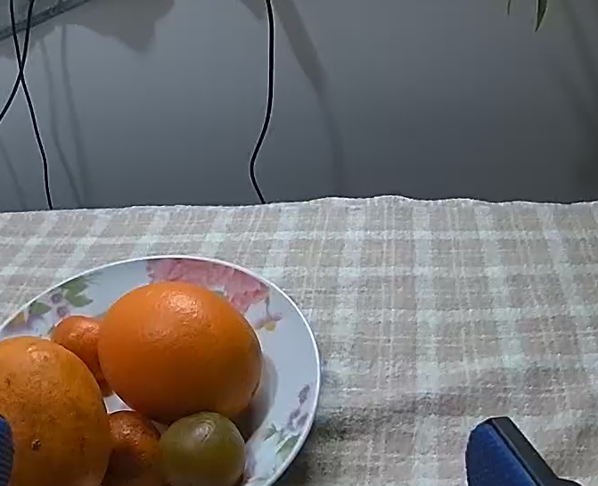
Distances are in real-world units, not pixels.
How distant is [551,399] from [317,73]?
362 millimetres

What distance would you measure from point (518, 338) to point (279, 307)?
0.133 metres

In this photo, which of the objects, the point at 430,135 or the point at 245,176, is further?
the point at 245,176

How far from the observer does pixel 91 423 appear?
17.2 centimetres

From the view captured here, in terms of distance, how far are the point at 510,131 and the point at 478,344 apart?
0.992ft

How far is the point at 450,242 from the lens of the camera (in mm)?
358

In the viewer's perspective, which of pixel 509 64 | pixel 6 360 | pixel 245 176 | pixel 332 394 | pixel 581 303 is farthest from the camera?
pixel 245 176

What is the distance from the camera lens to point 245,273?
292 mm

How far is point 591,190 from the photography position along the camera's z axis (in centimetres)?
53.4

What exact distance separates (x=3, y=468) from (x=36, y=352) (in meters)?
0.085

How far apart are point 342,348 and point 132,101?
0.371 meters

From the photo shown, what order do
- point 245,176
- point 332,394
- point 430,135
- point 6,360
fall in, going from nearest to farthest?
1. point 6,360
2. point 332,394
3. point 430,135
4. point 245,176

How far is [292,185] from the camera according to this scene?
574 mm

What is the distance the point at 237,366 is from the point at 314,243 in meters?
0.158

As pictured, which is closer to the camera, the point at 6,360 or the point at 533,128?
the point at 6,360

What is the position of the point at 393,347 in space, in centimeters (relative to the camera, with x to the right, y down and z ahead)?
(5.1, 5.5, 28.7)

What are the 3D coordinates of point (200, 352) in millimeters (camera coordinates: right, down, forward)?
(-38, 43, 212)

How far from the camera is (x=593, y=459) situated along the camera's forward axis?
0.706ft

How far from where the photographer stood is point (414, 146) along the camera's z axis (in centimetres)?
53.3

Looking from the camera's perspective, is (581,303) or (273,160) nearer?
(581,303)

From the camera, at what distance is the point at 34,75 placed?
52.1 cm

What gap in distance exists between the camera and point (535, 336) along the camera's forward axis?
283mm

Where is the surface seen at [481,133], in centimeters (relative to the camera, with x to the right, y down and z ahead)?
(18.2, -10.8, 51.7)
